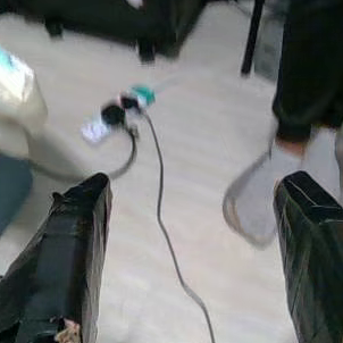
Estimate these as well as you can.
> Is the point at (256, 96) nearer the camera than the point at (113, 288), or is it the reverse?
the point at (113, 288)
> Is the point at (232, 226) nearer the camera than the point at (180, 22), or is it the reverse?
the point at (232, 226)
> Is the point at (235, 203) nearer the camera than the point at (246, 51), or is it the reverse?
the point at (235, 203)
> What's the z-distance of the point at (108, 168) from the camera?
98 cm
